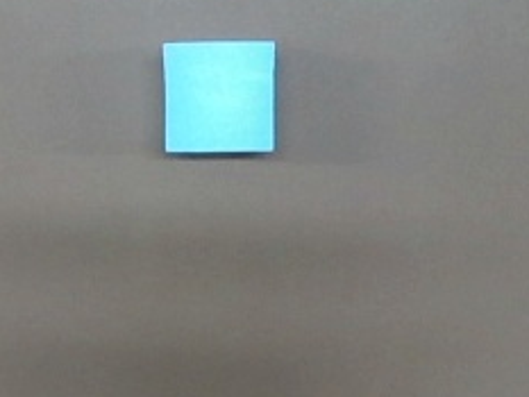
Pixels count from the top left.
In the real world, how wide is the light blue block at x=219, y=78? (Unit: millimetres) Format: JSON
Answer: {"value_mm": 60}
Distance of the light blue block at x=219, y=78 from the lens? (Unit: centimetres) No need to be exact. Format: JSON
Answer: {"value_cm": 50}
